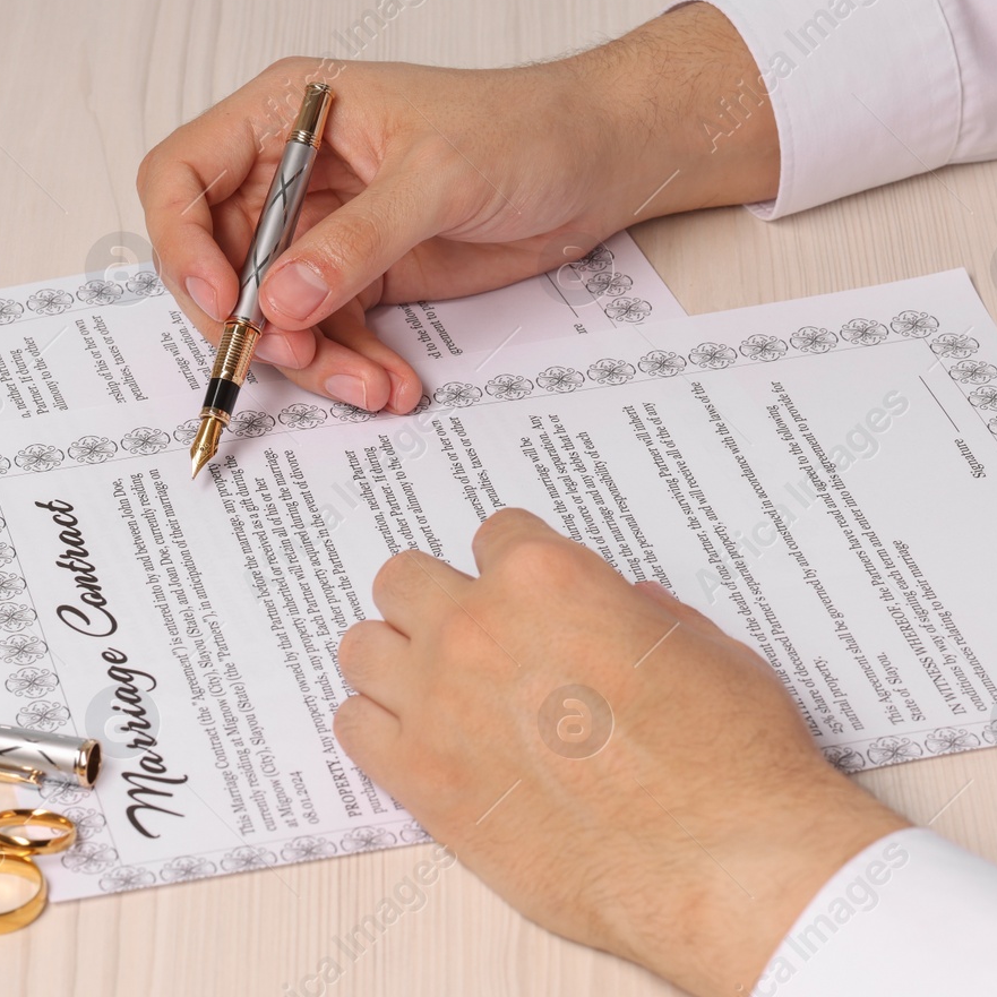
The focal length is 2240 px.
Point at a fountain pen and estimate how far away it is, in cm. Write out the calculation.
Location: (258, 269)
Edges: (192, 475), (319, 82)
Size in the image = √((319 − 192)² + (475 − 82)²) = 413 px
Physical size ≈ 10.2 cm
Distance = focal length × physical size / size in the image = 2240 × 10.2 / 413 = 55.3 cm
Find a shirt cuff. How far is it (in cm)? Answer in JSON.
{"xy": [844, 65], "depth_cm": 59.7}
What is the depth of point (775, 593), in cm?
50.9
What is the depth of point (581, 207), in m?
0.58
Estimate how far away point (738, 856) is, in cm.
44.9
